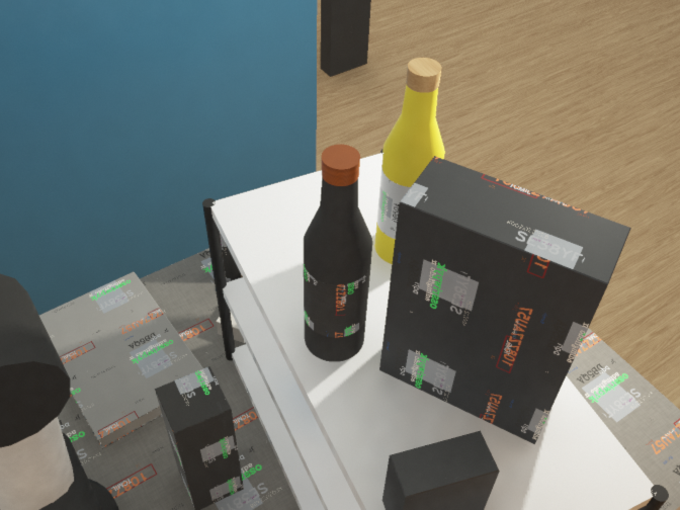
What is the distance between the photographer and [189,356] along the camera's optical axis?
1.050 m

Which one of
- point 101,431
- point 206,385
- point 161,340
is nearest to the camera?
point 206,385

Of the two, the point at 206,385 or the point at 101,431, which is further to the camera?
the point at 101,431

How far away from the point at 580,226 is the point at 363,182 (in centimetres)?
39.3

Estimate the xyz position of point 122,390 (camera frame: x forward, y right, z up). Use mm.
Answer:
(1009, -300, -187)

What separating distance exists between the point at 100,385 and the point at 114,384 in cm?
1.9

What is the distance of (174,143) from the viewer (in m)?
1.463

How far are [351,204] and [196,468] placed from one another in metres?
0.430

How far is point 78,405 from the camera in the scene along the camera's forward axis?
40.06 inches

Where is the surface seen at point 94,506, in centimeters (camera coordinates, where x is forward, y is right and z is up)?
(77.9, -26.2, -26.8)

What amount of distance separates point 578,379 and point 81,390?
71.0 cm

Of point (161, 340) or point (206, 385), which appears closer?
point (206, 385)

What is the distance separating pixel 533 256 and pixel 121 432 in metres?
0.684

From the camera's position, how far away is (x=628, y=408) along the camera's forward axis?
3.407 ft

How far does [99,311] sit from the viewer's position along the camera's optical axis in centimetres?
110.1

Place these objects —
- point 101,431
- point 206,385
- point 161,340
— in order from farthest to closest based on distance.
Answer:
1. point 161,340
2. point 101,431
3. point 206,385

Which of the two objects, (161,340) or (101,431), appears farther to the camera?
(161,340)

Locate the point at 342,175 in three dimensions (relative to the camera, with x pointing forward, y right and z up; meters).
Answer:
(0.551, 0.002, 0.060)

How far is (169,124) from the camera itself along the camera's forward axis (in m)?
1.428

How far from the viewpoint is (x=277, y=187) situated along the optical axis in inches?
34.38

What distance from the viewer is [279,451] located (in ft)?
3.150

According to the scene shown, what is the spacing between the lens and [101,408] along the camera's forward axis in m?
0.989

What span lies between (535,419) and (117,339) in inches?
26.06
